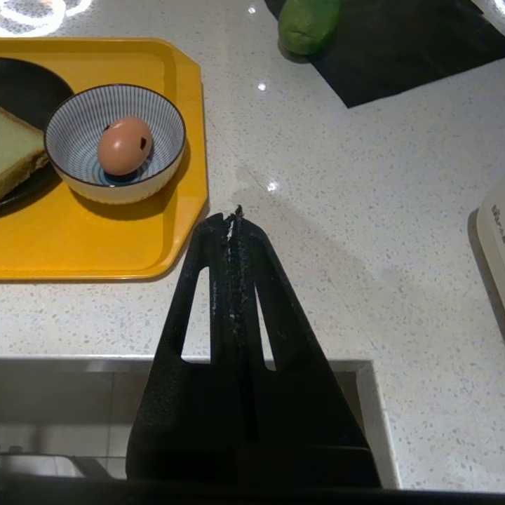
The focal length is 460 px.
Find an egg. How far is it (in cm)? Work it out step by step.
Location: (127, 139)
Opposite edges: (99, 161), (150, 131)
Span in the image = √((150 - 99)² + (161 - 131)²) = 59 px
Real span ≈ 5.0 cm
Depth = focal length × real span / span in the image = 460 × 5.0 / 59 = 39.0 cm
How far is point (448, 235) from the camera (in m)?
0.39
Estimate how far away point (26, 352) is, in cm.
33.4
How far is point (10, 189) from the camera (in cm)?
38.9
